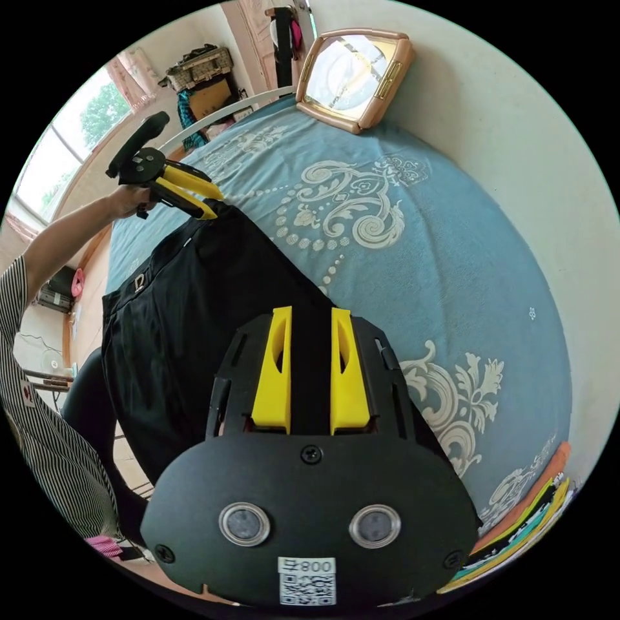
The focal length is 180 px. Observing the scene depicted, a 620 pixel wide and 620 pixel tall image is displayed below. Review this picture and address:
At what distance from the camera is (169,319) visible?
27.1 cm

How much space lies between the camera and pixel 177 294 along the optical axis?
27.9 cm

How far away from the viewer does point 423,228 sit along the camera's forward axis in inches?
10.29

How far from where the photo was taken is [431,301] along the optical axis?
0.237 metres

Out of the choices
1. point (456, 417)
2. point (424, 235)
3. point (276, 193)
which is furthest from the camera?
point (276, 193)

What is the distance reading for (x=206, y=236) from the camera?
285mm

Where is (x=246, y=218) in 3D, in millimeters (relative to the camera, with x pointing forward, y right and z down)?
(281, -117, -171)

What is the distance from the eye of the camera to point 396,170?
296 millimetres

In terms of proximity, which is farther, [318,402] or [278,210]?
[278,210]

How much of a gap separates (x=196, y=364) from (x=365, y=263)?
12.19 inches

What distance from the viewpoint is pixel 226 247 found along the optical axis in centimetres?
27.7

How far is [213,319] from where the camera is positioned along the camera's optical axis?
0.862ft

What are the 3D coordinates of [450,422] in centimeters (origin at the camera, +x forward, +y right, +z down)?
(19.8, 20.7, 15.9)

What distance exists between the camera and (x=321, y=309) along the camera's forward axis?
24.9 cm

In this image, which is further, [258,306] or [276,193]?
[276,193]

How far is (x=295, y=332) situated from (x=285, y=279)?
7.8 cm

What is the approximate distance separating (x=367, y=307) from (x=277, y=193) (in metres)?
0.289

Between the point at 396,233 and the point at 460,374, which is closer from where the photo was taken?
the point at 460,374

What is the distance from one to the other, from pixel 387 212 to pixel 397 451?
0.341 meters

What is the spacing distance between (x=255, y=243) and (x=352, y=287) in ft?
0.558

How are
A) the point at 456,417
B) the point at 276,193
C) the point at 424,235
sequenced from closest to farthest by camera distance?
the point at 456,417 < the point at 424,235 < the point at 276,193

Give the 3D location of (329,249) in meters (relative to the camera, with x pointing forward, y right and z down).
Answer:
(0.275, 0.026, -0.105)
